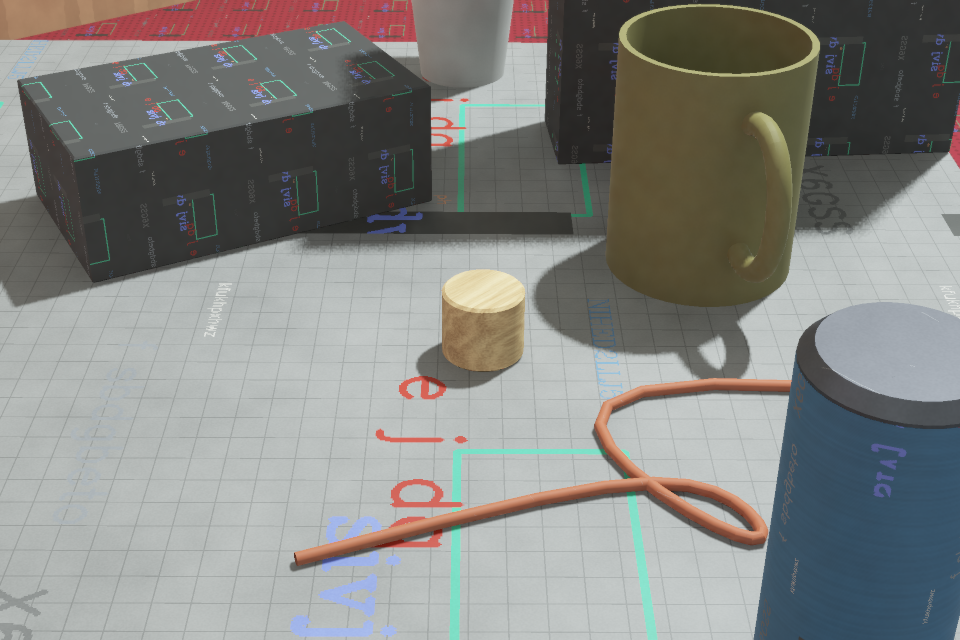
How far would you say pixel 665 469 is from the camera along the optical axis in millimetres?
533

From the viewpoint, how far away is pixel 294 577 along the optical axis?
0.482 meters

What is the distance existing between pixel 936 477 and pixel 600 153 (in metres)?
0.425

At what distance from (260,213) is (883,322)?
368 millimetres

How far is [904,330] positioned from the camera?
0.364 m

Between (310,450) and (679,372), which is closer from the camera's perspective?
(310,450)

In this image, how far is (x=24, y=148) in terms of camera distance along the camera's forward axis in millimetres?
763

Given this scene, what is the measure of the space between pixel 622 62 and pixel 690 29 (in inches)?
2.31

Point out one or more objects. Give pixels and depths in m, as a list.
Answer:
- box (225,146): 0.644 m

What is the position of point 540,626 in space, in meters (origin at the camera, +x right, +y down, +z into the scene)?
(0.019, 0.098, 0.463)

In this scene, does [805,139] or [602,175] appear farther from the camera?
[602,175]

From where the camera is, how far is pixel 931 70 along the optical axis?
0.740m

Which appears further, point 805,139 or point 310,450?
point 805,139

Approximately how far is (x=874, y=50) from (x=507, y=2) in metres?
0.208

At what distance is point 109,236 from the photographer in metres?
0.637

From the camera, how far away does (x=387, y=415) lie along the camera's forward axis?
56.1cm

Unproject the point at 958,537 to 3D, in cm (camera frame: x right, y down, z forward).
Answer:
(11.9, 5.4, 36.0)

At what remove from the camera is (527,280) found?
2.131 ft
